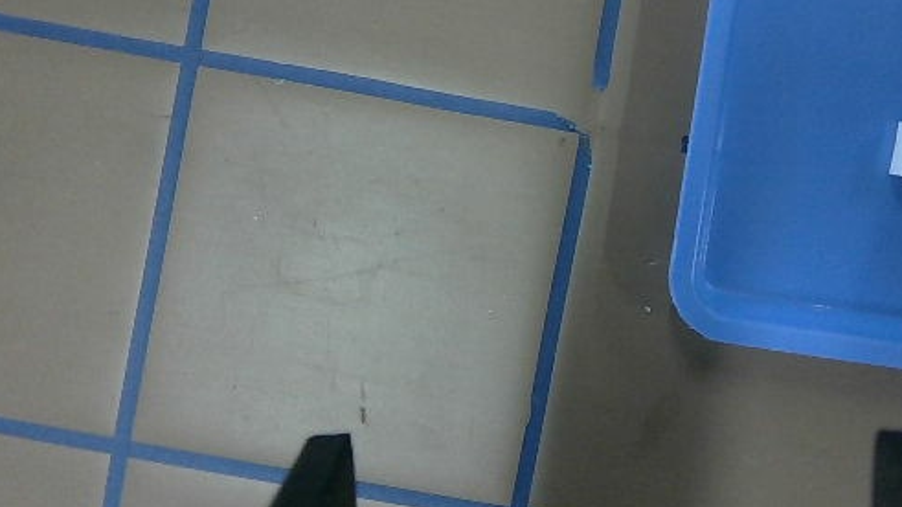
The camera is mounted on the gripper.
how far away is the blue tray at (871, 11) from the camera in this shot
Approx. 0.512 m
In order to align with the blue tray, should the arm translate left or right?
Right
In the picture from the camera on the wrist, what's the up/down difference between the blue tray and the gripper's direction line?
0.091 m up
